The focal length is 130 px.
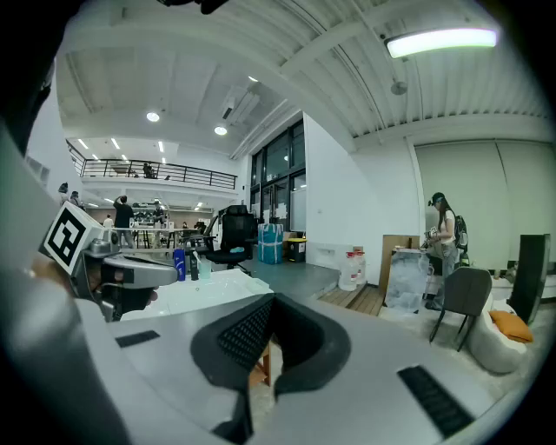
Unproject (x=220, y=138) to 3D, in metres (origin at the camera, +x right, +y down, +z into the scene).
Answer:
(-2.672, -4.102, 5.029)

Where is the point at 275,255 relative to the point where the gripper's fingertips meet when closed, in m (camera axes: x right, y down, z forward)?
(-0.053, 0.541, 2.650)

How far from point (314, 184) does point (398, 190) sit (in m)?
1.756

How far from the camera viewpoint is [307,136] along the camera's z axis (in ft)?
9.996

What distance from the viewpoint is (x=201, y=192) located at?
4923mm

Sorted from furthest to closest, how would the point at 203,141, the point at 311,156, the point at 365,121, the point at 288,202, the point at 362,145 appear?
the point at 203,141 > the point at 288,202 > the point at 311,156 > the point at 362,145 > the point at 365,121

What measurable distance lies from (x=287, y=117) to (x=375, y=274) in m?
4.879

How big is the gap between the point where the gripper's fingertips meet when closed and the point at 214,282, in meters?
0.690

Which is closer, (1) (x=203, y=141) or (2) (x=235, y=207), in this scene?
(2) (x=235, y=207)

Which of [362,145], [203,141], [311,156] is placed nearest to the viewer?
[362,145]

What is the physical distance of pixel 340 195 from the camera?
247.3cm

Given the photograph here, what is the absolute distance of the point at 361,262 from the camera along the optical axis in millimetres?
1693

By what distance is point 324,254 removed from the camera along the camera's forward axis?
2.584 meters

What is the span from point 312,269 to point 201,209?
6.300m

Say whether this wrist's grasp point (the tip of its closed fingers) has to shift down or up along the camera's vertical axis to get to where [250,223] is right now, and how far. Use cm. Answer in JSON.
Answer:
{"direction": "up", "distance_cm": 11.6}

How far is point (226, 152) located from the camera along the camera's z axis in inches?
215.37

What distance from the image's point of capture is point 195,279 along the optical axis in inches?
24.78

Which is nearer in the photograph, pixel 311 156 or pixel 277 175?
pixel 311 156

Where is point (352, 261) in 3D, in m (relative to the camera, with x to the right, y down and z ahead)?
(1.023, 0.459, 1.657)

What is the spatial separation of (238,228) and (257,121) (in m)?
4.989

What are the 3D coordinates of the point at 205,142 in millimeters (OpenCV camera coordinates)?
(-3221, -3793, 4726)

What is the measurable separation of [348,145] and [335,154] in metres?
0.467

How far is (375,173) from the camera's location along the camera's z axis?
1928mm

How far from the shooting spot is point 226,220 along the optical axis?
6.296 feet

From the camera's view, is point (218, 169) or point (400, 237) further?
point (218, 169)

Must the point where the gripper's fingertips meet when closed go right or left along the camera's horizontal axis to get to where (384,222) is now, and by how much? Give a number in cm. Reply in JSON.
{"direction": "right", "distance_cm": 177.9}

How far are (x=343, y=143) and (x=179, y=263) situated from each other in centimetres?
282.0
